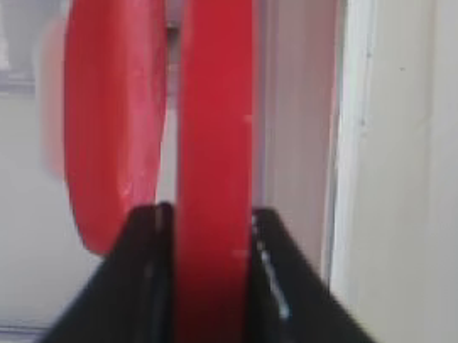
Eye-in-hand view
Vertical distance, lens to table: 22 cm
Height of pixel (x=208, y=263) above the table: 14 cm
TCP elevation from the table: 12 cm
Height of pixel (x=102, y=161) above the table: 8 cm
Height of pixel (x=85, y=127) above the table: 8 cm
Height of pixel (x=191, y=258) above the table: 14 cm
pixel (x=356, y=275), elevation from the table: 0 cm
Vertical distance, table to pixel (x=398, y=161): 0 cm
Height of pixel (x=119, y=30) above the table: 8 cm
